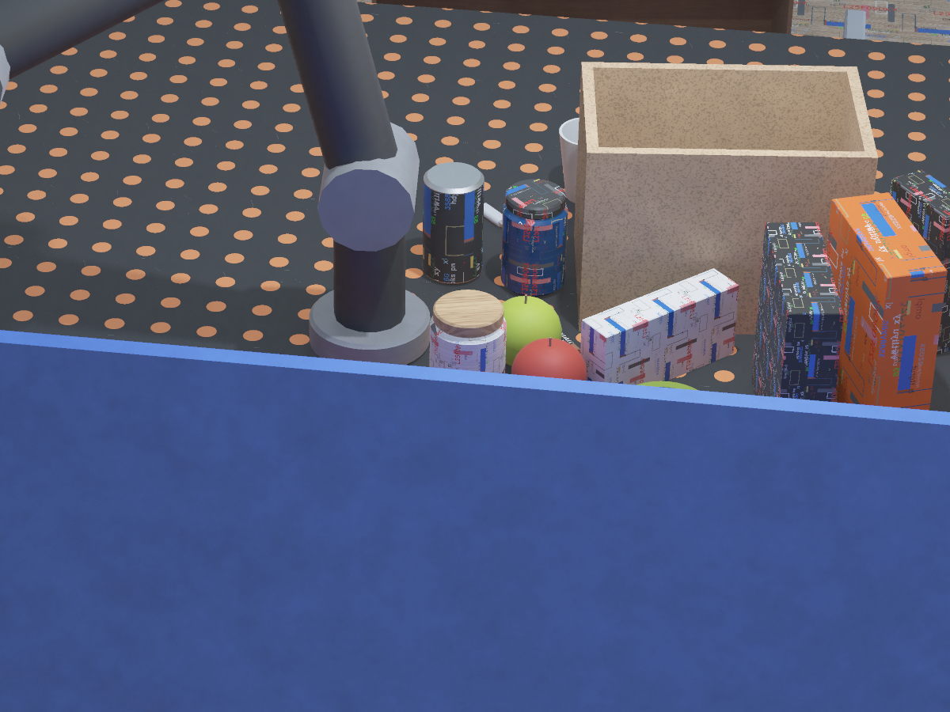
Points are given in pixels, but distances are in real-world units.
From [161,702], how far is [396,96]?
3.244 ft

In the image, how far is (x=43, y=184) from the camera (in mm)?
3305

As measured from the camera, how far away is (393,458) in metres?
2.591

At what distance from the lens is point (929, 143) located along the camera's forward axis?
342.4 centimetres

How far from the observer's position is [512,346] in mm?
2966

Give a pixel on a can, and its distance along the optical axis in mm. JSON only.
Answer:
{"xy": [453, 223], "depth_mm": 3092}

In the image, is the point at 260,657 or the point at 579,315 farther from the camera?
the point at 579,315

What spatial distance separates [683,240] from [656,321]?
0.114m

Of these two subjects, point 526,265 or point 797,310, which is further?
point 526,265

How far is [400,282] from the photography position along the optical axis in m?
2.983

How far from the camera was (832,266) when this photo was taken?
292.1 cm

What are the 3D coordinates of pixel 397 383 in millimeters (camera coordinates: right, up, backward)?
(-69, -24, -2545)

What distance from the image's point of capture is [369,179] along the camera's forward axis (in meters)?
2.873

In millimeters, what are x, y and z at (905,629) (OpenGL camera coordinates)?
(395, -251, -2624)

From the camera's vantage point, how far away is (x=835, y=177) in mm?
2960

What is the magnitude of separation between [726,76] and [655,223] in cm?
21.8

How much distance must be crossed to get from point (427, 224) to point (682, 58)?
2.032 feet

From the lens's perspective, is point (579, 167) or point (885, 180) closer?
point (579, 167)
